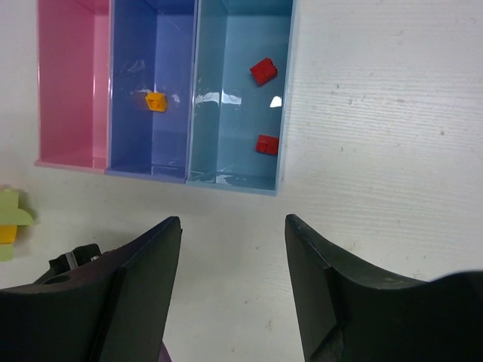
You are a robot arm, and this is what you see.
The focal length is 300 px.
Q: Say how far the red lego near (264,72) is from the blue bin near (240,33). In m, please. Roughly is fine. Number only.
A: 0.05
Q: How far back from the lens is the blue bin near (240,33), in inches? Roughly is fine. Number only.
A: 11
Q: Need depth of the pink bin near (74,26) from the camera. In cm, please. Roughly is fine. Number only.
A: 29
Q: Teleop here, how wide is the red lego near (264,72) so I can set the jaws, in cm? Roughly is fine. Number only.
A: 2
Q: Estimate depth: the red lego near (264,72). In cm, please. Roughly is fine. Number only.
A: 27
